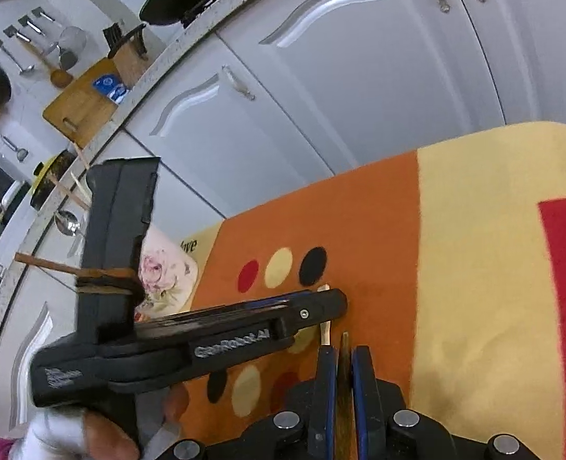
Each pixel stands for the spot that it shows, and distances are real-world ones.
Euclidean distance the spot at (321,36) to the spot at (216,428):
24.7 inches
the spot at (272,204) depth estimate:
14.3 inches
the spot at (380,53) to the spot at (99,156) straight line:
29.5 inches
the spot at (272,204)–the spot at (548,320) distance:
11.7 inches
